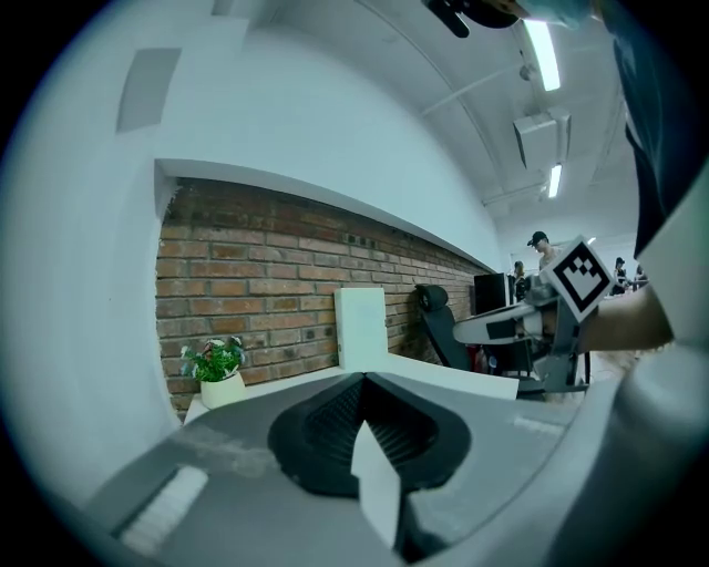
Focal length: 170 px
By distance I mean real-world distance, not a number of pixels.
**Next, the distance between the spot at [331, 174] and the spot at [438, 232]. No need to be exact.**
About 80 centimetres.

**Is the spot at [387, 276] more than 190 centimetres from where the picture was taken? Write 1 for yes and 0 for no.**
0

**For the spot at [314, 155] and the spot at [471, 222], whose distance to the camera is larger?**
The spot at [471, 222] is more distant.

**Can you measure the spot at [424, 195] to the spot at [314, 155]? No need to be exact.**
My estimate is 77 centimetres.

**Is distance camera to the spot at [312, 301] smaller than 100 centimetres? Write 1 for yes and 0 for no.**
1

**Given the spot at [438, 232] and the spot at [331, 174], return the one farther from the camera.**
the spot at [438, 232]

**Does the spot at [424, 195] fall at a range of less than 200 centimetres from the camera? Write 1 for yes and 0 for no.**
1

